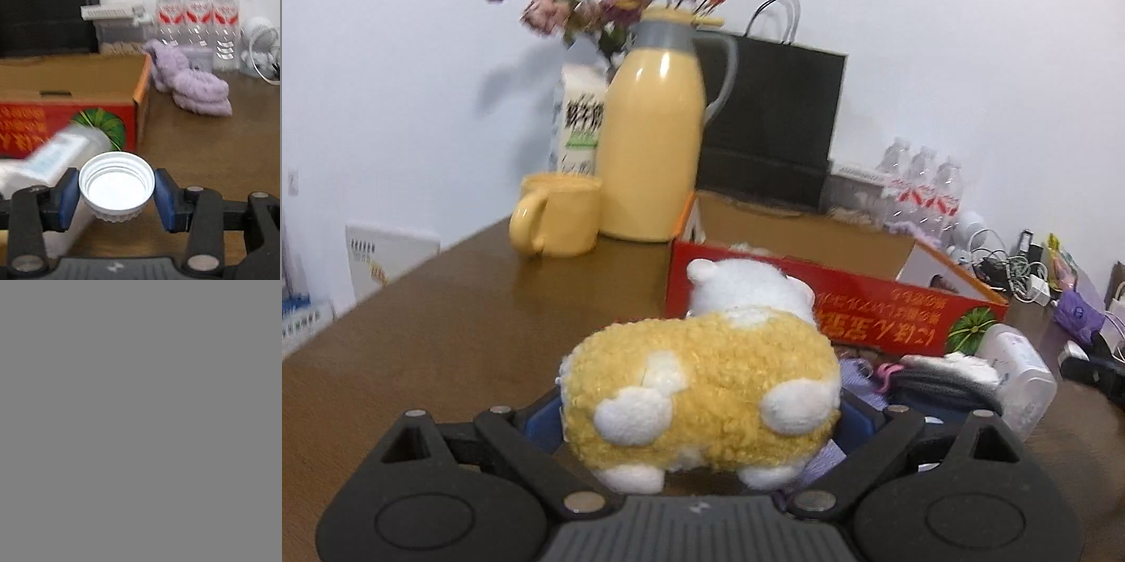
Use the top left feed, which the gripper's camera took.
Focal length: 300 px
The estimated width of the white cap near (116, 186) is 3.1 cm.
In this image, the depth of the white cap near (116, 186) is roughly 12.6 cm.
